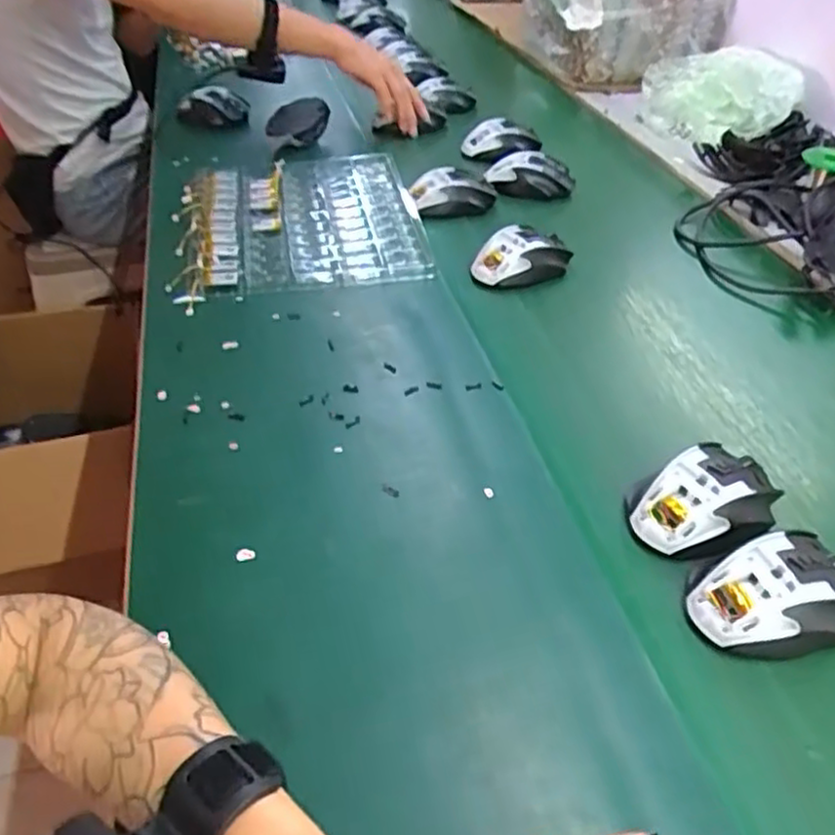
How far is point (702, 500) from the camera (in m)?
0.486
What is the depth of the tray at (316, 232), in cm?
83.5
